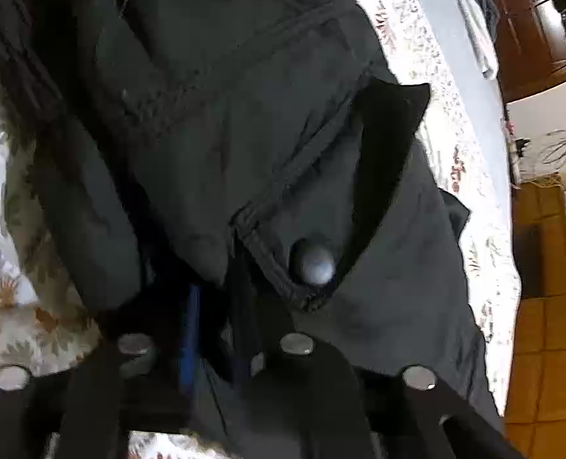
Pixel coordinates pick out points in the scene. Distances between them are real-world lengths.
Input: What's the distance between the spot at pixel (x=426, y=258) and the spot at pixel (x=124, y=108)?
Output: 19.5 cm
Input: What is the distance between the spot at pixel (x=206, y=144) and the spot at pixel (x=68, y=42), measured point to point?
Output: 4.5 cm
Input: The spot at pixel (x=430, y=287) or the spot at pixel (x=159, y=6): which one is farther away from the camera?
Output: The spot at pixel (x=430, y=287)
Input: What's the depth of the spot at pixel (x=426, y=258) in this frame?
Output: 22.7 cm
Input: How far back from the lens is the spot at pixel (x=68, y=42)?
Output: 7.9 cm
